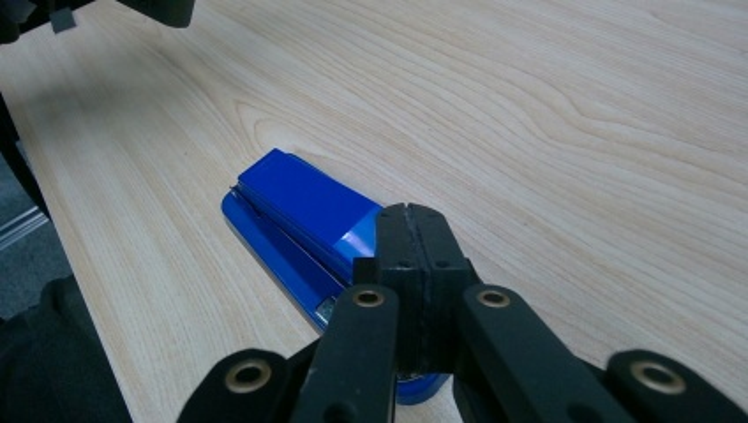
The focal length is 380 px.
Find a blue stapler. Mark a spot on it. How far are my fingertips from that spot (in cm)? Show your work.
Where the fingertips would meet: at (403, 233), depth: about 11.2 cm
Blue stapler: at (302, 219), depth: about 16.0 cm
Forward = object depth - fingertip depth = 16.0 - 11.2 = 4.8 cm
Right of the fingertips: about -3.8 cm
Down from the fingertips: about -0.3 cm
Straight-line distance = sqrt(forward^2 + right^2 + down^2) = sqrt(4.8^2 + (-3.8)^2 + (-0.3)^2) = 6.1 cm
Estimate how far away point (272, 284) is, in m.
0.174
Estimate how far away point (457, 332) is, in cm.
7.4
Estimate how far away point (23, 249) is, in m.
1.065
